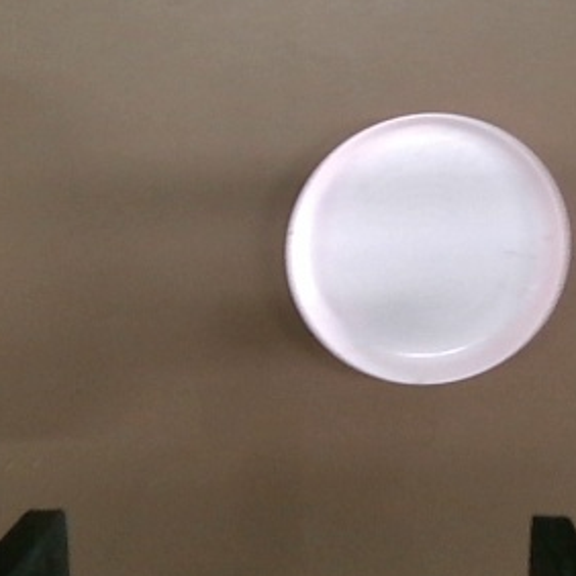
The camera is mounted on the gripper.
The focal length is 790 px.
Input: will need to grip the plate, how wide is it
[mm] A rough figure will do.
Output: 189 mm.
